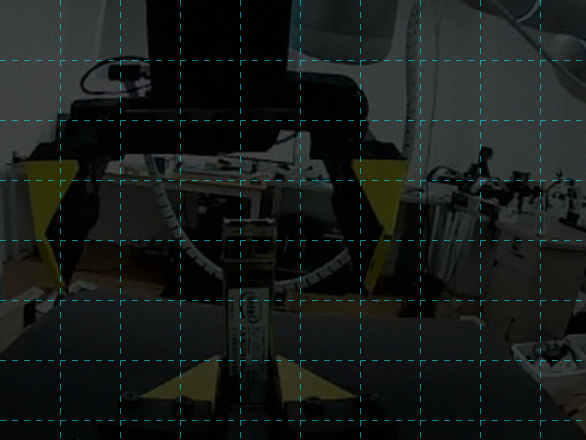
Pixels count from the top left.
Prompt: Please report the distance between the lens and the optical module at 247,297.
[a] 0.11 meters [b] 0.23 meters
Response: [a]

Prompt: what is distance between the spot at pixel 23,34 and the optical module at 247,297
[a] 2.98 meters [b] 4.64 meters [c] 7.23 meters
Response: [a]

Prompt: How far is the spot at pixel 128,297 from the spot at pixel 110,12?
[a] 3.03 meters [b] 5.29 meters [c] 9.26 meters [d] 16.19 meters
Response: [a]

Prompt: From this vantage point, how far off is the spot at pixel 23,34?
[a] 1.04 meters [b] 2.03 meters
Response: [b]

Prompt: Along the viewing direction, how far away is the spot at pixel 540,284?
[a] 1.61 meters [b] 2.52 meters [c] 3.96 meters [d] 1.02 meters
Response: [a]

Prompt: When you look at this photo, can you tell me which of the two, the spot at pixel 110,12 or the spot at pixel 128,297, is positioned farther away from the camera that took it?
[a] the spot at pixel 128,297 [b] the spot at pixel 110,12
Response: [b]

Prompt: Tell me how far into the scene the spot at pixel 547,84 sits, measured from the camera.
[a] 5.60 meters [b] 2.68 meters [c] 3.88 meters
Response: [b]

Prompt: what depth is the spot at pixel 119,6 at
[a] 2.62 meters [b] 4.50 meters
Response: [a]

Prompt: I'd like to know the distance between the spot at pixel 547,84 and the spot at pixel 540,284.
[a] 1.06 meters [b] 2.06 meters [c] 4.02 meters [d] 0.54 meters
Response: [b]

